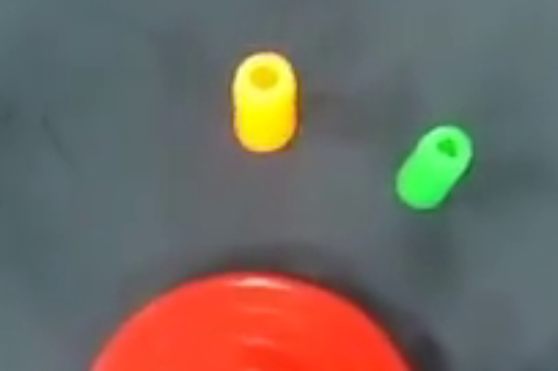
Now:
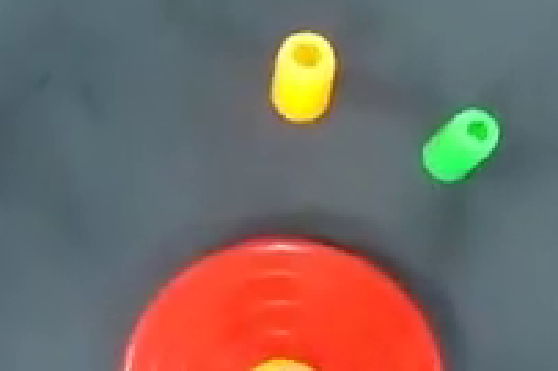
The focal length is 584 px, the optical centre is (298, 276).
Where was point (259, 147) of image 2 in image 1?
[224, 179]
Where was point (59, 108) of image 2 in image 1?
[21, 143]
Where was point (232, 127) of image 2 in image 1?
[197, 160]
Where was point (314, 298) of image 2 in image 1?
[280, 334]
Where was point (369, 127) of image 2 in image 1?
[340, 156]
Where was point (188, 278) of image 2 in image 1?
[146, 316]
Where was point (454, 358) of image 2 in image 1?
out of view
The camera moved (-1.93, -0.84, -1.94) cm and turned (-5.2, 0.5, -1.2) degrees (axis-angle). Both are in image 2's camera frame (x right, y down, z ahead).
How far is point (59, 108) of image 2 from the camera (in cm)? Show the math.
In image 1: (21, 143)
Lens distortion: too large to triangulate
Estimated depth: about 31.3 cm
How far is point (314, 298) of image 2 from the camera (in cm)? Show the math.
In image 1: (280, 334)
Lens distortion: small
With the camera's turn undone = (280, 334) rotated by (5.2, -0.5, 1.2) degrees = (274, 280)
Disparity in x = 274 - 314 = -40 px
Pixels from centre = 274 - 298 = -24 px
Depth = (focal length * move right - pixels from centre * move ahead) / disparity = (584 * (-1.93) - (-24) * (-1.94)) / (-40) = (-1127.12 - 46.56) / (-40) = -1173.68 / (-40) = 29.3 cm
